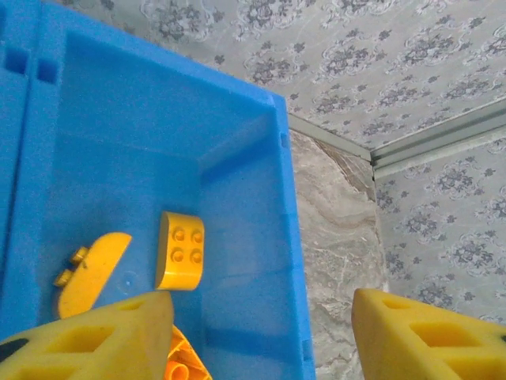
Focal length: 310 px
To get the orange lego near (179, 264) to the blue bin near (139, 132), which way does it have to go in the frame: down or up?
Up.
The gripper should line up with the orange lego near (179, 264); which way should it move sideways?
Left.
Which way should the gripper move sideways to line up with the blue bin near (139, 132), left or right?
Left.
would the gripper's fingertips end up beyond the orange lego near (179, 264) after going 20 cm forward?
Yes.
